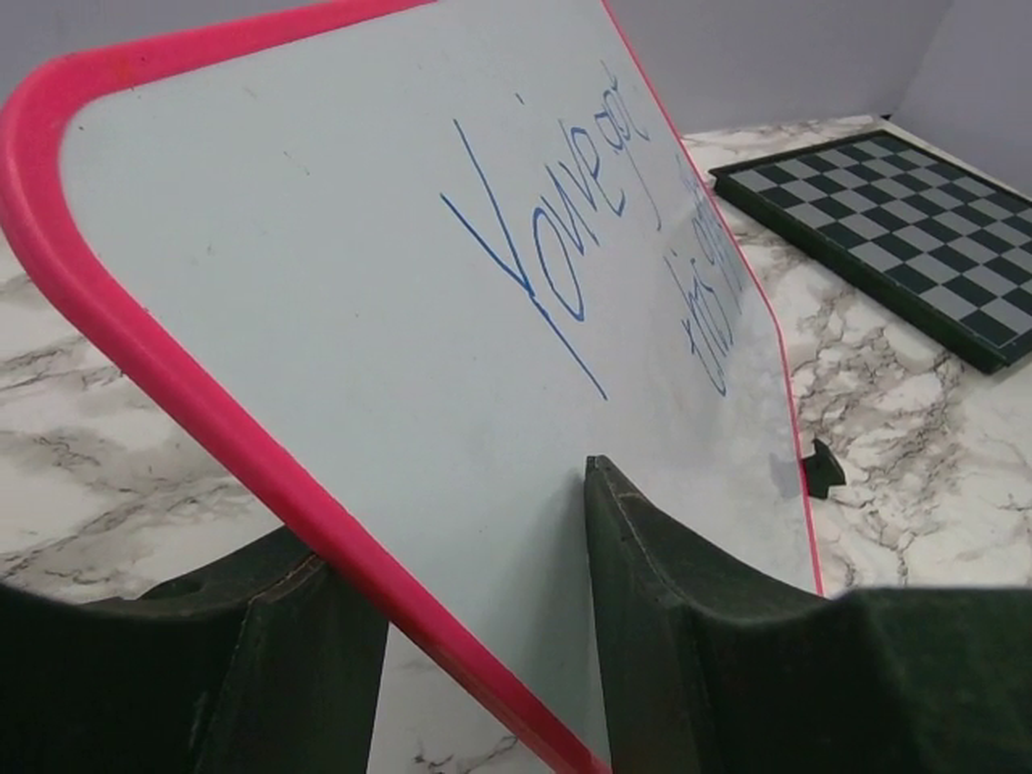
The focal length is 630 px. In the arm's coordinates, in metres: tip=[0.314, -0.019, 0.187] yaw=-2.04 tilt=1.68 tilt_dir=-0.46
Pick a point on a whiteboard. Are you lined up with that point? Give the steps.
Whiteboard: at (413, 257)
Going straight down, the gripper lands at: (493, 474)
Error right in the picture ≈ -0.020 m
Error up in the picture ≈ 0.017 m
Picture right, in the arm's axes = (cos(yaw), sin(yaw)) = (cos(-2.04), sin(-2.04)) = (-0.452, -0.892)
Picture up, in the arm's axes = (-sin(yaw), cos(yaw)) = (0.892, -0.452)
Move = error right × picture right + error up × picture up = -0.020 × (-0.452, -0.892) + 0.017 × (0.892, -0.452) = (0.024, 0.010) m
Target = tip + move = (0.314, -0.019) + (0.024, 0.010) = (0.338, -0.009) m
Distance to move = √(0.024² + 0.010²) = 0.026 m
Lined up (within 0.02 m)? 0.026 ≥ 0.02, so no
